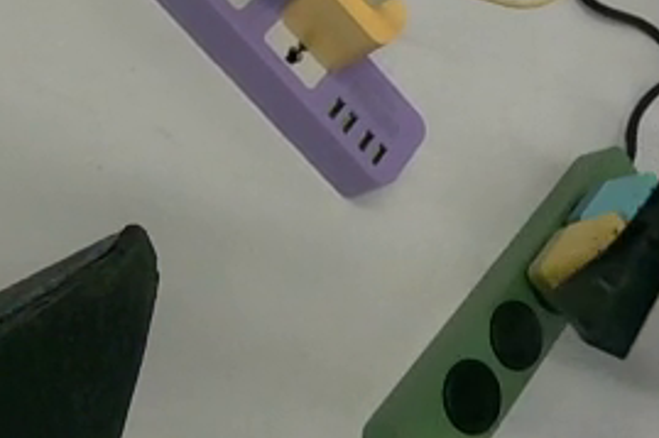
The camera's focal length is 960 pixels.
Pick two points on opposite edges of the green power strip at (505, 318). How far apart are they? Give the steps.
Real span ≈ 5.0 cm
Edge pixels: (470, 294), (547, 346)
Span in the image = √((547 − 470)² + (346 − 294)²) = 93 px
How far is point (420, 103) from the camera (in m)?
0.54
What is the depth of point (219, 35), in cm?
44.3
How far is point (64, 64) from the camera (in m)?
0.41
